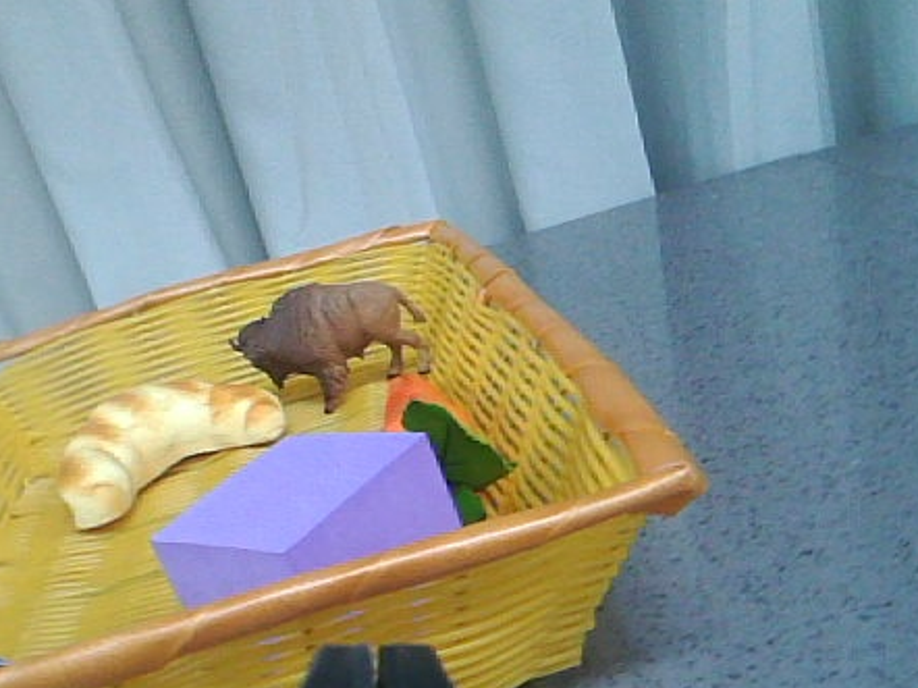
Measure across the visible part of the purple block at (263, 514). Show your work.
Actual span ≈ 8.0 cm
Edges: (154, 547), (437, 464)
Apparent span = √((437 − 154)² + (547 − 464)²) = 295 px
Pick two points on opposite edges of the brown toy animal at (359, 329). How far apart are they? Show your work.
Actual span ≈ 8.3 cm
Edges: (263, 371), (418, 305)
Apparent span = √((418 − 263)² + (371 − 305)²) = 168 px
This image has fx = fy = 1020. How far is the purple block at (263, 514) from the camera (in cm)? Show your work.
Distance from the camera = focal length × actual span / apparent span = 1020 × 8.0 / 295 = 27.7 cm
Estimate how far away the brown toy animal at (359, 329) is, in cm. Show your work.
Distance from the camera = focal length × actual span / apparent span = 1020 × 8.3 / 168 = 50.4 cm
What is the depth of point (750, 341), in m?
0.46
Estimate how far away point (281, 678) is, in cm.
22.6
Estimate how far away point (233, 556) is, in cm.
25.7
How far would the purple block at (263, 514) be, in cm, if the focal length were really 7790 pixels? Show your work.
Distance from the camera = focal length × actual span / apparent span = 7790 × 8.0 / 295 = 211.3 cm
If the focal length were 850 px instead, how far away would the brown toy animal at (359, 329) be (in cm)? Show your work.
Distance from the camera = focal length × actual span / apparent span = 850 × 8.3 / 168 = 42.0 cm
